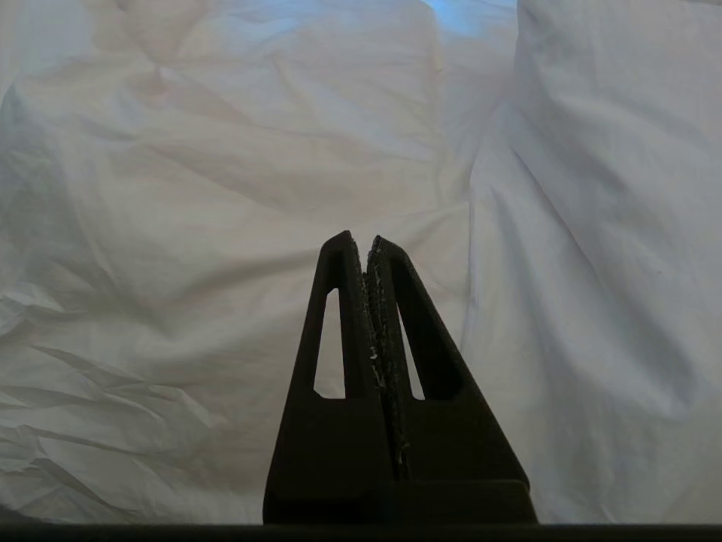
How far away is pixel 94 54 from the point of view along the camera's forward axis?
378mm

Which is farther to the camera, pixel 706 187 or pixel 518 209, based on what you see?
pixel 518 209

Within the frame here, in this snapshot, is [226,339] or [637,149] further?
[226,339]

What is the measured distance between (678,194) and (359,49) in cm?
35.9

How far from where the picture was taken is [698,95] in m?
0.28

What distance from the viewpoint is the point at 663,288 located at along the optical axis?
25.0cm

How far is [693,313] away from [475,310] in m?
0.11

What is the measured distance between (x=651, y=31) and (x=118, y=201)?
338 mm

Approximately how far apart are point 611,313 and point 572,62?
0.510 ft

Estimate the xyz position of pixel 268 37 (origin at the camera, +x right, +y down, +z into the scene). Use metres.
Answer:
(-0.103, -0.258, 0.531)

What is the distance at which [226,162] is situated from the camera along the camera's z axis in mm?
321

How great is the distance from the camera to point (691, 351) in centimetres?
23.7

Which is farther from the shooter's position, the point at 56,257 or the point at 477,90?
the point at 477,90

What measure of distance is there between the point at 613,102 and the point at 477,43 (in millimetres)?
300

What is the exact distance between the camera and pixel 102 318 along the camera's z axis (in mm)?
325

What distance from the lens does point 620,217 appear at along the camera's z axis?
0.28 metres

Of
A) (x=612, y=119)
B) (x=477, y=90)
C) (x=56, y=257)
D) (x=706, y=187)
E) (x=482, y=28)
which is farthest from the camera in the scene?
(x=482, y=28)

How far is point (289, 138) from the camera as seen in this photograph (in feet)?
1.07

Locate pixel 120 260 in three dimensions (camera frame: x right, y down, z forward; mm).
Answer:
(-153, -6, 299)

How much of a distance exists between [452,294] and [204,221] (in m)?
0.17

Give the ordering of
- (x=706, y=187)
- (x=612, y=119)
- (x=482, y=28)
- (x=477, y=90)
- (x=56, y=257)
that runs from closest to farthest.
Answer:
(x=706, y=187) → (x=612, y=119) → (x=56, y=257) → (x=477, y=90) → (x=482, y=28)

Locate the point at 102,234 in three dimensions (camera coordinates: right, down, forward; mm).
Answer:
(-163, -23, 296)

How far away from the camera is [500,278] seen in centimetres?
31.8
